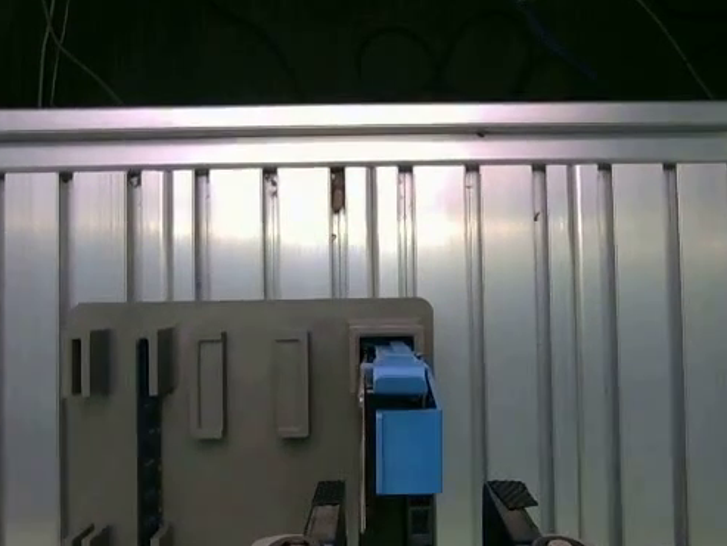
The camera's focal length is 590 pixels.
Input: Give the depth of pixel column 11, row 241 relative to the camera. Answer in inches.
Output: 13.6 inches
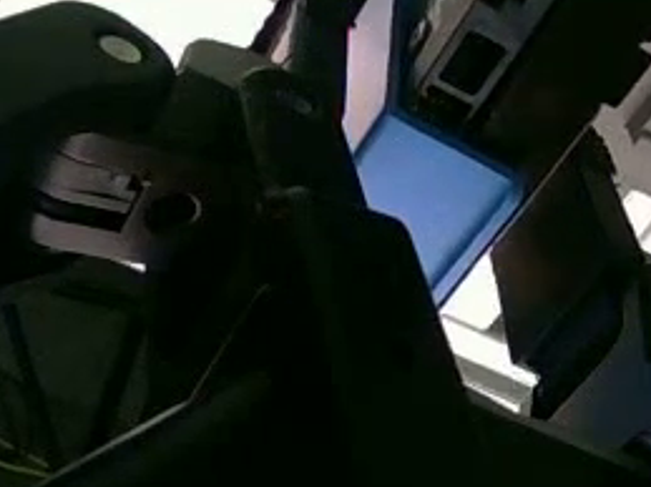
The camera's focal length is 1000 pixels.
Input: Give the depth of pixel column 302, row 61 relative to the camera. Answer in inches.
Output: 5.0 inches
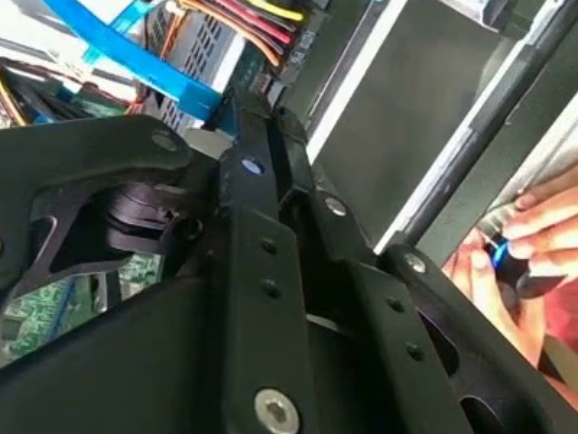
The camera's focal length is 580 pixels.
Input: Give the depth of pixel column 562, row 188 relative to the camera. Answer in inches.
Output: 18.2 inches
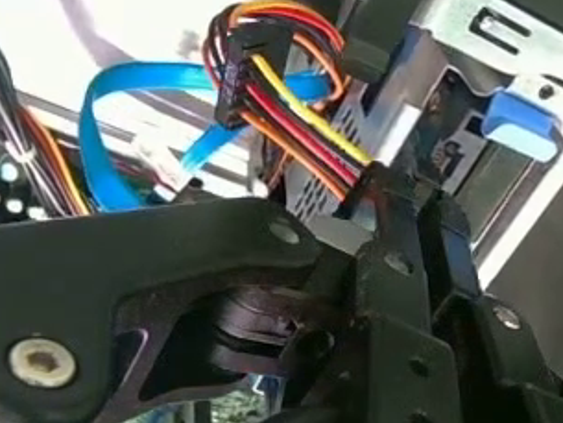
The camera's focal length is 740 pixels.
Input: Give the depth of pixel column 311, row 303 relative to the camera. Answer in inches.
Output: 4.4 inches
